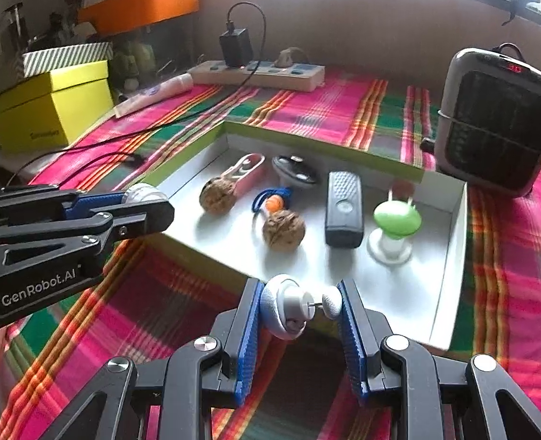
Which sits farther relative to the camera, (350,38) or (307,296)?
(350,38)

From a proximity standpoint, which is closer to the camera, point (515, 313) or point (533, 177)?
point (515, 313)

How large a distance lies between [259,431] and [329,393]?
1.72 inches

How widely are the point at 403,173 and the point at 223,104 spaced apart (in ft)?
0.968

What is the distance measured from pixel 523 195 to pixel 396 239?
16.9 centimetres

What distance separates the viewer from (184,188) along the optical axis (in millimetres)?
270

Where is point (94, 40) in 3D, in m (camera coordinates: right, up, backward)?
(-0.394, 0.381, -0.465)

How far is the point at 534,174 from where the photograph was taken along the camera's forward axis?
0.618 feet

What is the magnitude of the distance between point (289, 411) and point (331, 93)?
42.5cm

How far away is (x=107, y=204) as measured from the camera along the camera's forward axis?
0.496 feet

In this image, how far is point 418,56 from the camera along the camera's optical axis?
44.4 centimetres

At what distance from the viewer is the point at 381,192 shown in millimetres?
243

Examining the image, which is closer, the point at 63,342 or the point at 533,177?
the point at 63,342

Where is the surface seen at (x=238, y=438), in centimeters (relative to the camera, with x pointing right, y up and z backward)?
(-2.0, -11.5, -12.4)

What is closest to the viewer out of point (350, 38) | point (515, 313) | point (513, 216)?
point (515, 313)

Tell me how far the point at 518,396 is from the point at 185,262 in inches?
7.55

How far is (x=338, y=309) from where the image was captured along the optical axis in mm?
100

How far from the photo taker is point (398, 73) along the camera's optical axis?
0.483 m

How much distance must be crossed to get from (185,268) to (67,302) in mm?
110

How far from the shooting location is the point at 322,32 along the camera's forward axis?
0.498 m

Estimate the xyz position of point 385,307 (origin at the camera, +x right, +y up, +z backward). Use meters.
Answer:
(0.072, -0.056, -0.170)

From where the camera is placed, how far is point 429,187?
0.218 m

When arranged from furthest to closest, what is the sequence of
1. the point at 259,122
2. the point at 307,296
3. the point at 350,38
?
the point at 350,38 → the point at 259,122 → the point at 307,296
